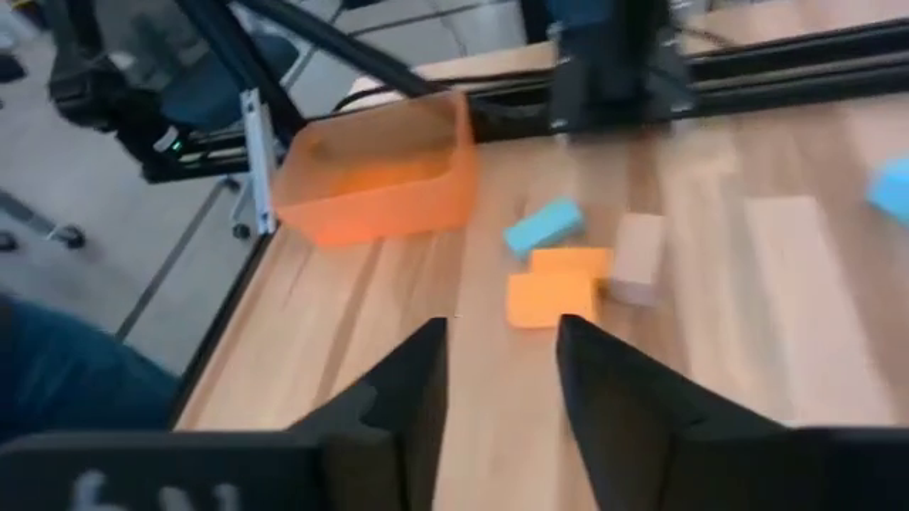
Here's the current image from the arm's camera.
How far past the fingertips, in the pointing direction, is the orange tray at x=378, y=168?
A) 43.4 centimeters B) 74.6 centimeters C) 14.7 centimeters D) 25.3 centimeters
Answer: A
gripper to the orange tray: go left or go right?
A) right B) left
Answer: B
